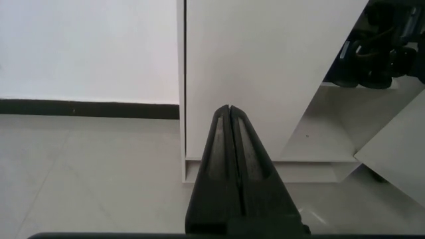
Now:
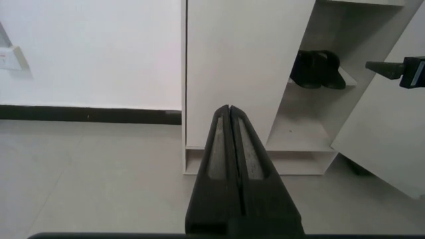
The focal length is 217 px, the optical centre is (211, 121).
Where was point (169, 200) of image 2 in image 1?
[165, 214]
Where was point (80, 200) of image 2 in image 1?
[64, 213]
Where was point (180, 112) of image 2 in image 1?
[178, 108]
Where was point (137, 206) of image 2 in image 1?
[130, 221]
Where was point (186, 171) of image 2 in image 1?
[186, 180]
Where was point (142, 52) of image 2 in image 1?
[131, 38]
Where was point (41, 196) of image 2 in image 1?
[20, 209]
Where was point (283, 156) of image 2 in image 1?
[296, 160]
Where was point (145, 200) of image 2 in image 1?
[139, 214]
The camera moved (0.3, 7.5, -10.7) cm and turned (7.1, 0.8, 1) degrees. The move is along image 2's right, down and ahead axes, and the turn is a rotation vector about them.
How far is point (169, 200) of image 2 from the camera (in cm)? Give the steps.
Match in image 1: (165, 214)
Lens distortion: small
Corrected for the turn = (165, 214) rotated by (-7.1, -0.8, -1) degrees = (161, 249)
Parallax in y = 249 - 200 = 49 px
Pixels from centre = 249 - 121 = 128 px
Depth = (focal length * move down - pixels from centre * move ahead) / parallax = (217 * 7.5 - 128 * (-10.7)) / 49 = (1627.5 - (-1369.6)) / 49 = 2997.1 / 49 = 61.2 cm
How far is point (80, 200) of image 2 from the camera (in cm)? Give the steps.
Match in image 1: (64, 213)
Lens distortion: small
Corrected for the turn = (64, 213) rotated by (-7.1, -0.8, -1) degrees = (52, 251)
Parallax in y = 251 - 200 = 51 px
Pixels from centre = 251 - 121 = 130 px
Depth = (focal length * move down - pixels from centre * move ahead) / parallax = (217 * 7.5 - 130 * (-10.7)) / 51 = (1627.5 - (-1391)) / 51 = 3018.5 / 51 = 59.2 cm
